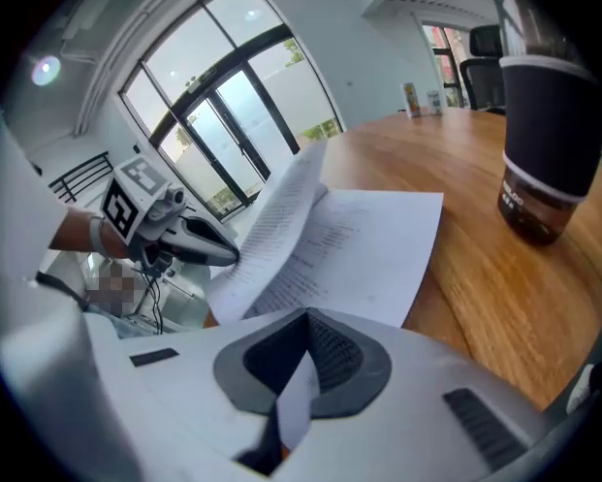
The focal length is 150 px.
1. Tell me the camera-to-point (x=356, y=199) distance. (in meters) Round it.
0.2 m.
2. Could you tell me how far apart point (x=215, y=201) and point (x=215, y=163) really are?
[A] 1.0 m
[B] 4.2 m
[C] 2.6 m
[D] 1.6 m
A
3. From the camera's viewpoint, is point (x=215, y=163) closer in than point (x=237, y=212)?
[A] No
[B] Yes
B
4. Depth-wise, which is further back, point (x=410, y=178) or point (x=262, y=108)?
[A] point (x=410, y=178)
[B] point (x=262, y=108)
B
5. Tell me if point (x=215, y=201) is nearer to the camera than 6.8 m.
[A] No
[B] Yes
B
